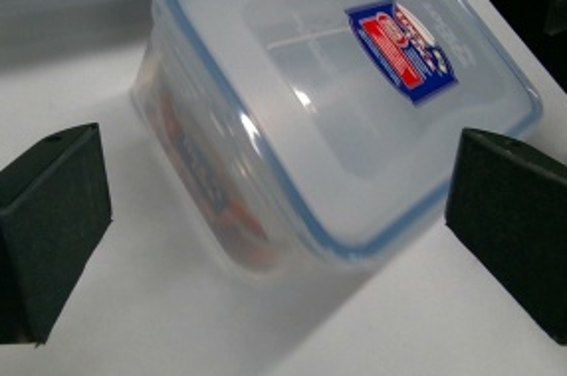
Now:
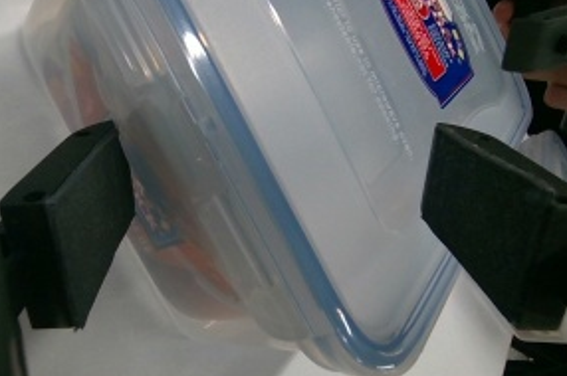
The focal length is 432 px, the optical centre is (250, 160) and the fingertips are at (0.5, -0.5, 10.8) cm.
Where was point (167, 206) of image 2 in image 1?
[218, 181]
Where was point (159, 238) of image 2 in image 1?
[217, 205]
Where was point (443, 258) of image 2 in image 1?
[420, 201]
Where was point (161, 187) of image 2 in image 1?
[213, 169]
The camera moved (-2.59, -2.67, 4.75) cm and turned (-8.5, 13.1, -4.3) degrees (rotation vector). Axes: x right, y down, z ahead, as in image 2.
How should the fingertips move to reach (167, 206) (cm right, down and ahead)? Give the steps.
Same point in image 1: (218, 181)
Lens distortion: small
Without the rotation = (218, 181) rotated by (8.5, -13.1, 4.3) degrees = (116, 110)
Shift in y = 110 - 206 = -96 px
Pixels from centre = 110 - 160 = -50 px
Depth = (focal length * move down - pixels from centre * move ahead) / shift = (432 * (-2.67) - (-50) * 4.75) / (-96) = (-1153.44 - (-237.5)) / (-96) = -915.94 / (-96) = 9.5 cm
Right of the camera = (x - centre x) * depth / focal length = (167 - 250) * 9.5 / 432 = -1.8 cm
Down from the camera = (y - centre y) * depth / focal length = (206 - 160) * 9.5 / 432 = 1.0 cm
Offset = (right, down, depth) - fingertips = (-1.8, 1.0, 9.5) - (0.5, -0.5, 10.8) = (-2.3, 1.5, -1.3) cm
If I closed now, would that point be between the fingertips? maybe
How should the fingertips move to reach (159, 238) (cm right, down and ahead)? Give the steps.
Same point in image 1: (217, 205)
Lens distortion: small
Without the rotation = (217, 205) rotated by (8.5, -13.1, 4.3) degrees = (113, 135)
Shift in y = 135 - 238 = -103 px
Pixels from centre = 135 - 160 = -25 px
Depth = (focal length * move down - pixels from centre * move ahead) / shift = (432 * (-2.67) - (-25) * 4.75) / (-103) = (-1153.44 - (-118.75)) / (-103) = -1034.69 / (-103) = 10.0 cm
Right of the camera = (x - centre x) * depth / focal length = (159 - 250) * 10.0 / 432 = -2.1 cm
Down from the camera = (y - centre y) * depth / focal length = (238 - 160) * 10.0 / 432 = 1.8 cm
Offset = (right, down, depth) - fingertips = (-2.1, 1.8, 10.0) - (0.5, -0.5, 10.8) = (-2.6, 2.3, -0.8) cm
If I closed now, would that point be between the fingertips? no
